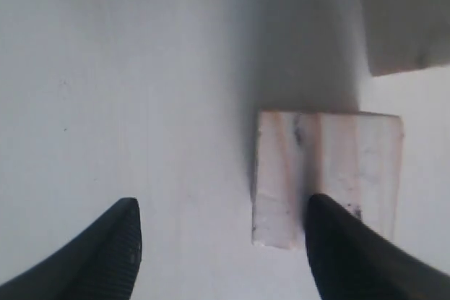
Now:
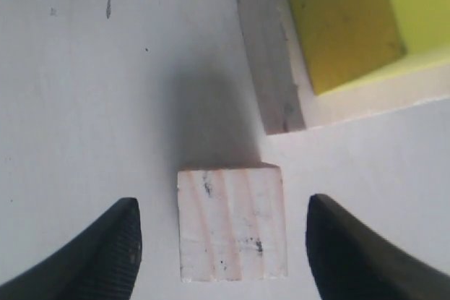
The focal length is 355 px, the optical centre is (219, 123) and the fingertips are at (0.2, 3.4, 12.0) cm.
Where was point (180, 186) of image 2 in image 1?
[263, 130]
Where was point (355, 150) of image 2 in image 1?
out of view
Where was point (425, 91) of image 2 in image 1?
out of view
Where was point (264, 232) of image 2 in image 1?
[368, 199]
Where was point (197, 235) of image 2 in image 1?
[278, 192]
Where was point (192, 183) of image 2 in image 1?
[279, 128]
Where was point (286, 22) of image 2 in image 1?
out of view
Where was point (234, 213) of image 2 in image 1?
[331, 172]
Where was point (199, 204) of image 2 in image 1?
[285, 155]
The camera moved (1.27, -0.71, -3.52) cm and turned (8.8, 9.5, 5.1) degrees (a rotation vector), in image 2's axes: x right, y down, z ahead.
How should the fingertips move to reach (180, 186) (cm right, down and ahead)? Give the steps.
Match in image 1: (263, 130)
Lens distortion: small
Corrected for the turn = (263, 130) rotated by (-8.8, -9.5, -5.1) degrees = (207, 184)
Shift in x = 207 − 180 = 27 px
Pixels from centre = 207 − 219 = -12 px
Depth = (focal length × move right − pixels from centre × move ahead) ÷ shift = (355 × 1.27 − (-12) × (-3.52)) ÷ 27 = (450.85 − 42.24) ÷ 27 = 408.61 ÷ 27 = 15.1 cm
Right of the camera = (x − centre x) × depth ÷ focal length = (180 − 219) × 15.1 ÷ 355 = -1.7 cm
Down from the camera = (y − centre y) × depth ÷ focal length = (186 − 123) × 15.1 ÷ 355 = 2.7 cm
Offset = (right, down, depth) − fingertips = (-1.7, 2.7, 15.1) − (0.2, 3.4, 12.0) = (-1.9, -0.7, 3.1) cm
If I closed now, would that point be between the fingertips? no
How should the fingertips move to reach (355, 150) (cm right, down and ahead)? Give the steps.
Match in image 1: out of view, so can't triangulate
Depth by eye ≈ 22.3 cm
Right of the camera = (x − centre x) × depth ÷ focal length = (355 − 219) × 22.3 ÷ 355 = 8.5 cm
Down from the camera = (y − centre y) × depth ÷ focal length = (150 − 123) × 22.3 ÷ 355 = 1.7 cm
Offset = (right, down, depth) − fingertips = (8.5, 1.7, 22.3) − (0.2, 3.4, 12.0) = (8.3, -1.7, 10.3) cm
If I closed now, would that point be between the fingertips? no
